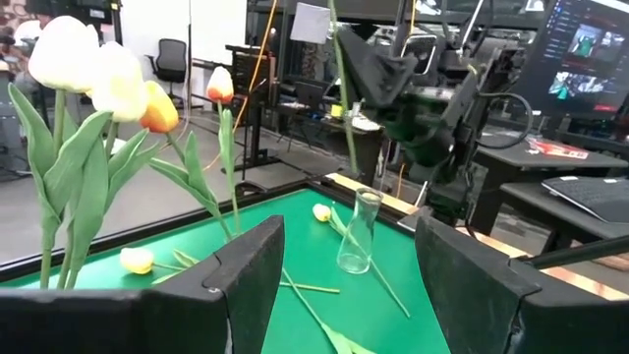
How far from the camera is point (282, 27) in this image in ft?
11.861

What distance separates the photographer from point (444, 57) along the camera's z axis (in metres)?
0.336

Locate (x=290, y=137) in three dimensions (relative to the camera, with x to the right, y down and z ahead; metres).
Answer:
(-0.346, -0.549, 4.083)

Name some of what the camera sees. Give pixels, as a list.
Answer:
- empty clear vase (359, 231)
- stem (345, 108)

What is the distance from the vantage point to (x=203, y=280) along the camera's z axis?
64 millimetres

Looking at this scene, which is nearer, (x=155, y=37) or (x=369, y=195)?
(x=369, y=195)

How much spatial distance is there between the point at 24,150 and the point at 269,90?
1.942 metres

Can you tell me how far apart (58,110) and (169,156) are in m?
3.216

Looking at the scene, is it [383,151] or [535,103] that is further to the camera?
[383,151]

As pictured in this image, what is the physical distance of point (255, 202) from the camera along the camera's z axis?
0.750 meters

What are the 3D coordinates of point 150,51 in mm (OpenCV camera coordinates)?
(-2324, -1792, 4406)

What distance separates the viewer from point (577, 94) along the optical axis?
3.496ft

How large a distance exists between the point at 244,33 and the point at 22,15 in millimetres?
2082

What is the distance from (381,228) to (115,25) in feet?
9.165

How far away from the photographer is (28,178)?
2.348 m

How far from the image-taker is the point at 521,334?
57 mm

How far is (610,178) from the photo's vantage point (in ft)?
3.409

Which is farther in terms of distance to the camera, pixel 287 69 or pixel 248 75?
pixel 287 69
